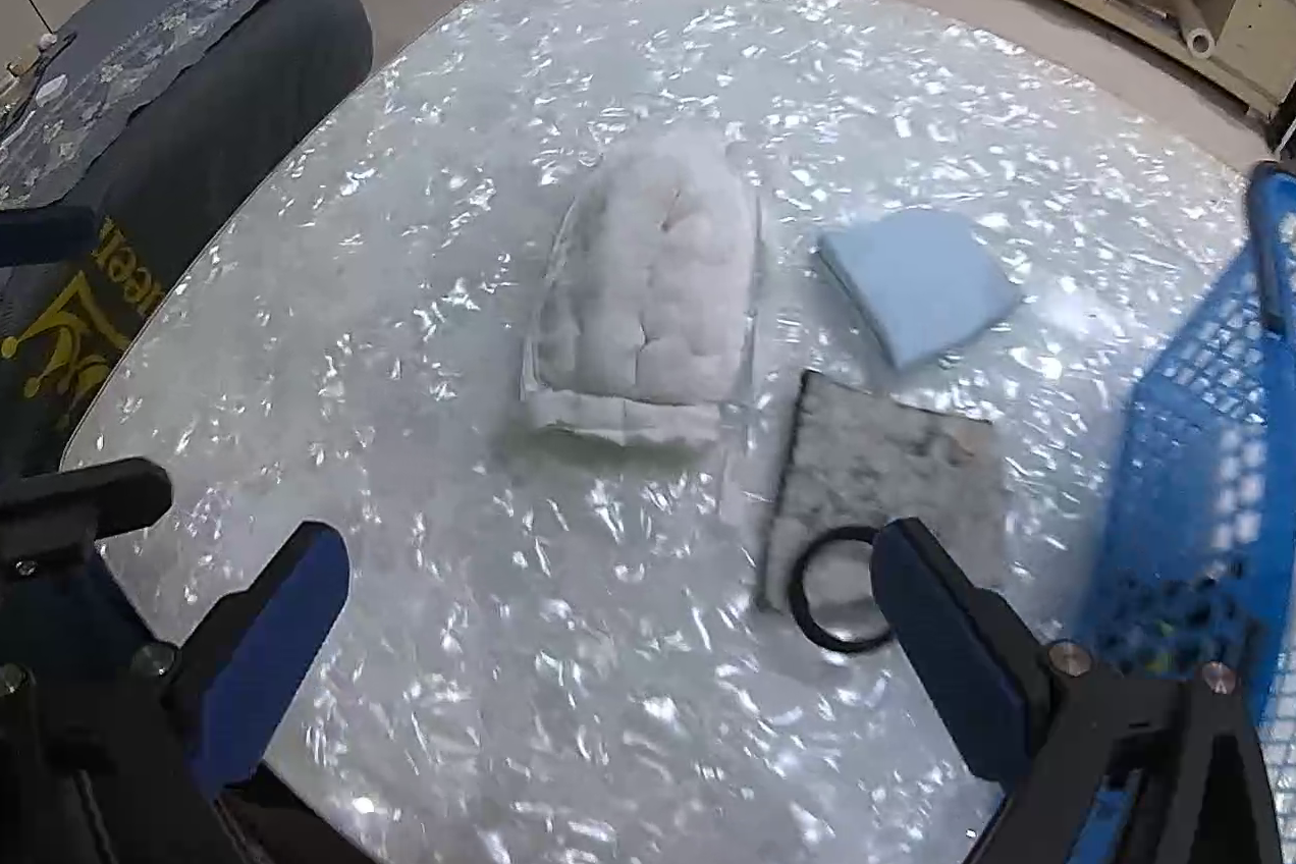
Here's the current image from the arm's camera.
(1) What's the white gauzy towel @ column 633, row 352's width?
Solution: 3.4 inches.
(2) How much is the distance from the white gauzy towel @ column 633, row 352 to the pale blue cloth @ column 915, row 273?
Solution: 5.0 inches.
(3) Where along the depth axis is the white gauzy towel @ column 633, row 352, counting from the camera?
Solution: 9.2 inches.
